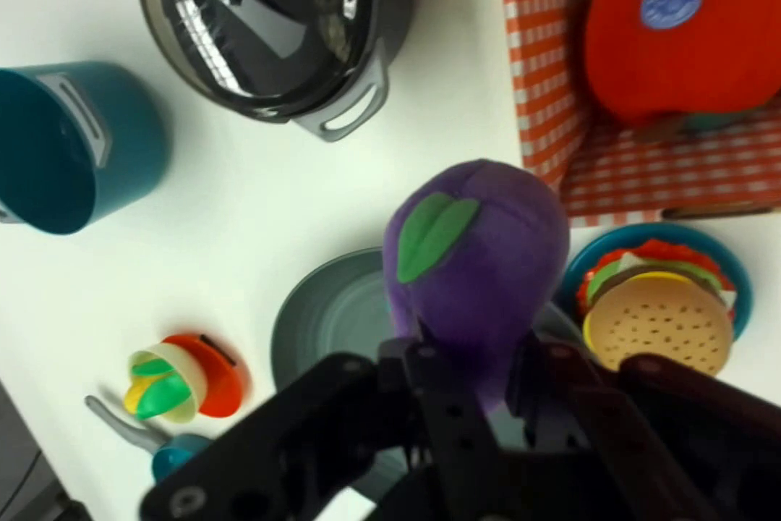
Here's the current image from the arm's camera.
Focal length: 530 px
(1) Would you say the purple plushie is wider than 3 centimeters? Format: JSON
Solution: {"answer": true}
(2) If I'm looking through this camera, how far away is the purple plushie? Report lengths in cm. Format: JSON
Solution: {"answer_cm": 12.9}
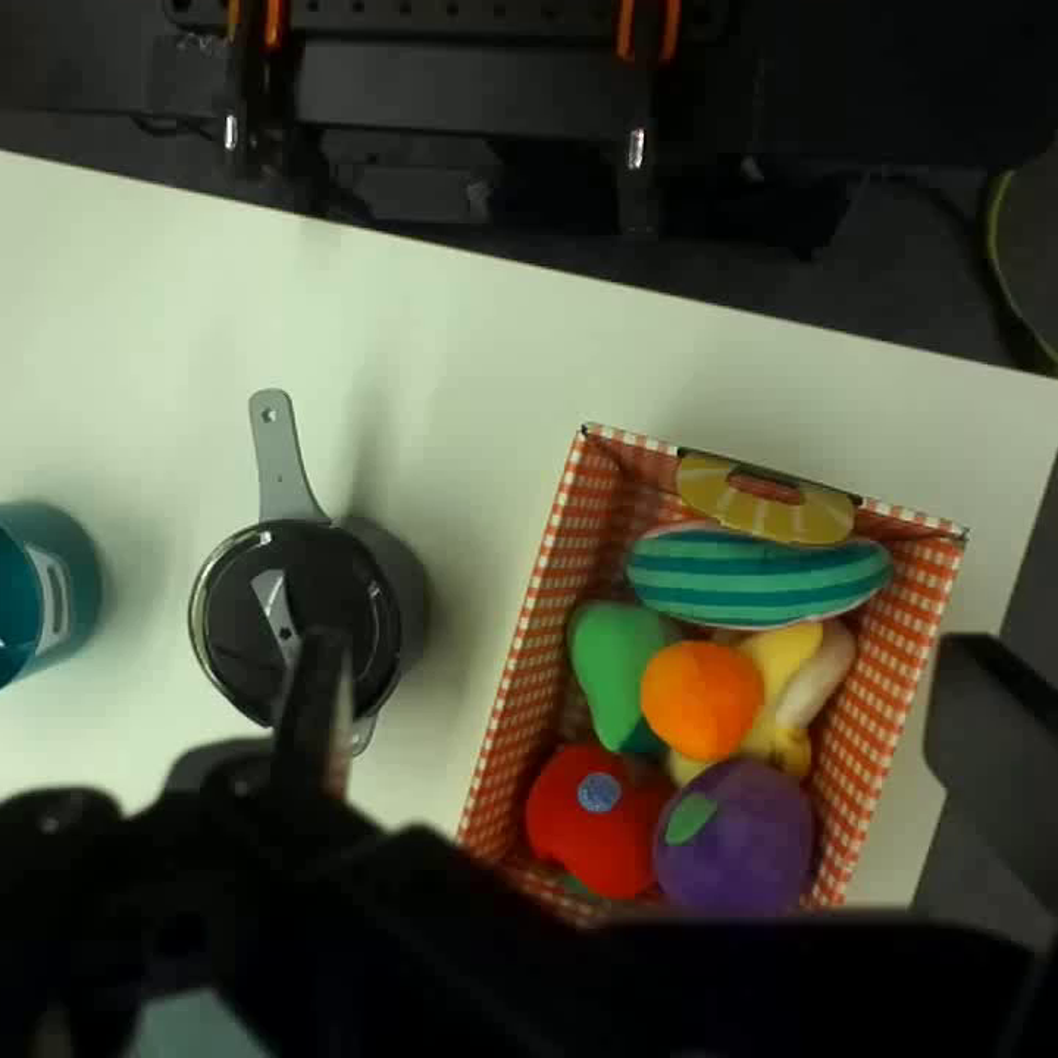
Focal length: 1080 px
(3) Would you say the green striped plush at (758, 575) is wider than 9 centimeters? Format: JSON
Solution: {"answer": false}
(4) If I'm looking through this camera, how far away is the smaller orange plush at (701, 701)? Report lengths in cm. Format: JSON
Solution: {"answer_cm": 50.8}
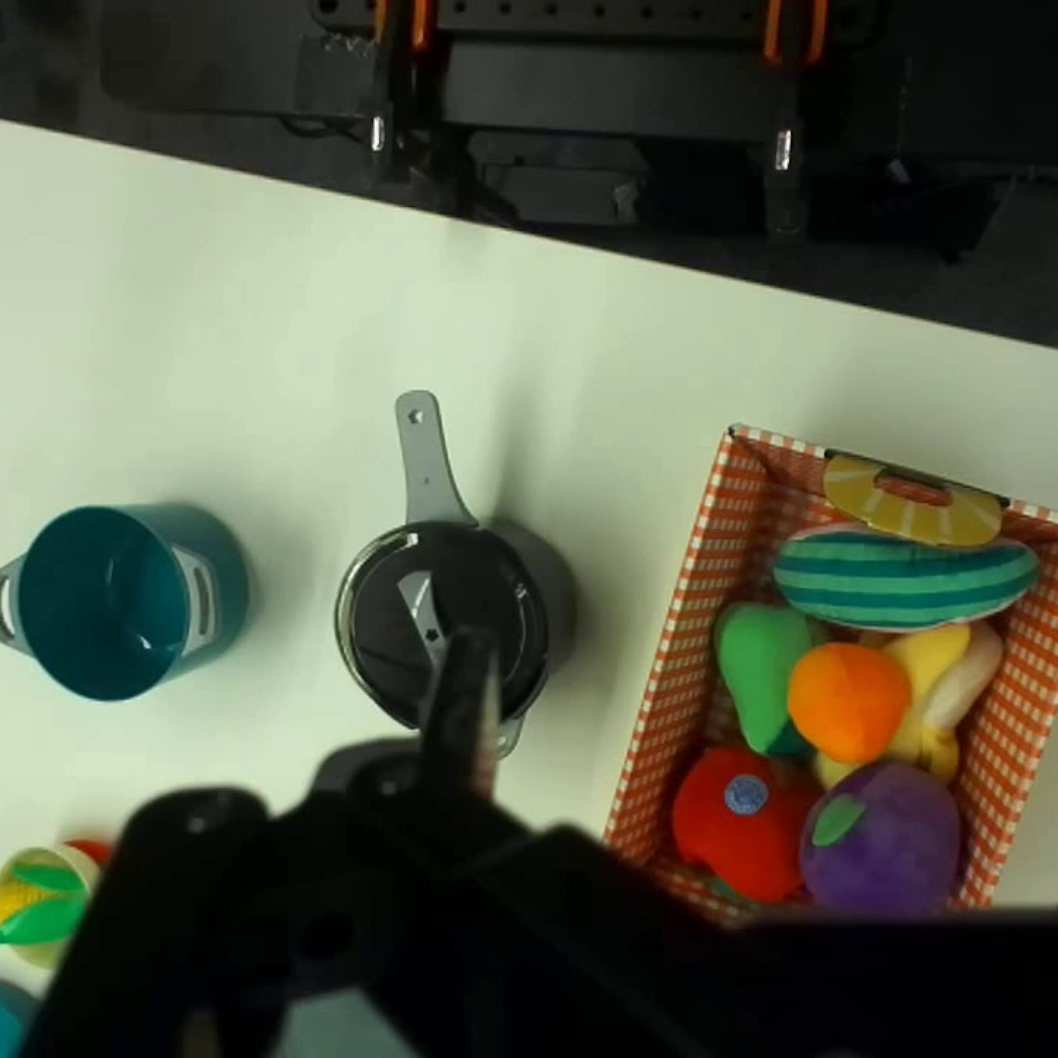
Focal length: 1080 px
(5) Would you say the striped watermelon plushie at (905, 579) is wider than 2.5 centimeters? Format: JSON
Solution: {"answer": true}
(6) If I'm looking through this camera, how far away is the striped watermelon plushie at (905, 579)? Report lengths in cm. Format: JSON
Solution: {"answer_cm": 47.9}
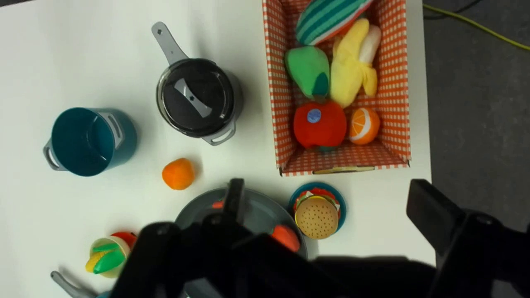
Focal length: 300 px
(7) Would you say the red round plush at (320, 124) is wider than 4.2 centimeters? Format: JSON
Solution: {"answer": true}
(8) If I'm looking through this camera, how far away is the red round plush at (320, 124)? Report lengths in cm. Format: JSON
Solution: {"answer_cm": 43.9}
